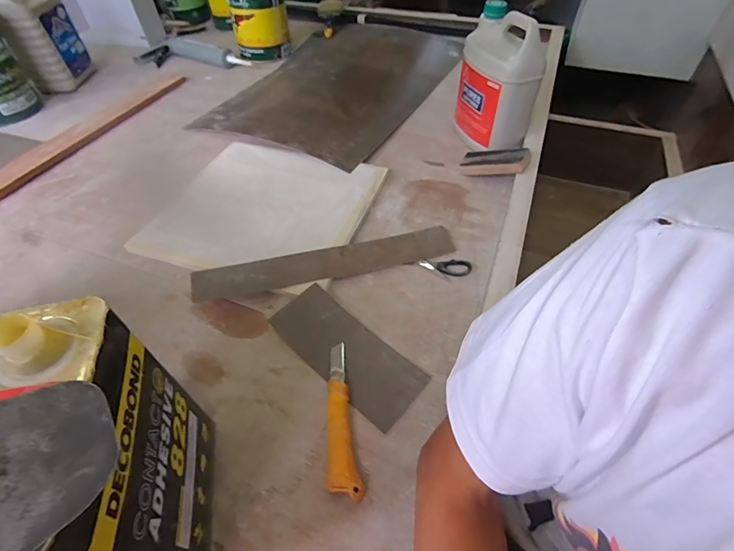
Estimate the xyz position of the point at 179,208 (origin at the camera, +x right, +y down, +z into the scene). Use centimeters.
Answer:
(-34.5, -12.2, 70.2)

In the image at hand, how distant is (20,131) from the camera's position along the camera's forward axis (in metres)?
0.981

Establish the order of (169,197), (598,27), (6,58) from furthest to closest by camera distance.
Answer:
1. (598,27)
2. (6,58)
3. (169,197)

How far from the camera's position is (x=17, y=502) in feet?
0.639

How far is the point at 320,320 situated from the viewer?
54.1 cm

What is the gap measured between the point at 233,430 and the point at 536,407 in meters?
0.365

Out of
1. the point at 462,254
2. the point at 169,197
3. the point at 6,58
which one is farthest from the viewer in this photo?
the point at 6,58

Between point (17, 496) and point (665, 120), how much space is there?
5.384 feet

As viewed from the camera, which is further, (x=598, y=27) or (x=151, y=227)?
(x=598, y=27)

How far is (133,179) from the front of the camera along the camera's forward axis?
76.4cm

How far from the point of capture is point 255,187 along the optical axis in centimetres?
74.3

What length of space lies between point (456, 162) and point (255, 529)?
0.702m

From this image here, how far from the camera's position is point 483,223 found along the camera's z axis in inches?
26.72

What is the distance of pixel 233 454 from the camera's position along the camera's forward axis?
0.437 metres

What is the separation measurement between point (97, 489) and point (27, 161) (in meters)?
0.909

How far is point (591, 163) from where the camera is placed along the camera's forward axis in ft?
4.098

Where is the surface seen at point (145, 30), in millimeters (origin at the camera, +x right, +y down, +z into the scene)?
(-751, -830, 1294)

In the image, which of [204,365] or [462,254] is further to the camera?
[462,254]

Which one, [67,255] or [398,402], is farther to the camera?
[67,255]

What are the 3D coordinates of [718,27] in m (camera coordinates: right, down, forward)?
(0.924, -0.653, 1.006)

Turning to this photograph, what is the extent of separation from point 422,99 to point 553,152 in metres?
0.550

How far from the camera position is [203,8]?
54.38 inches

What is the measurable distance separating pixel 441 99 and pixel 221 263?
0.705 meters
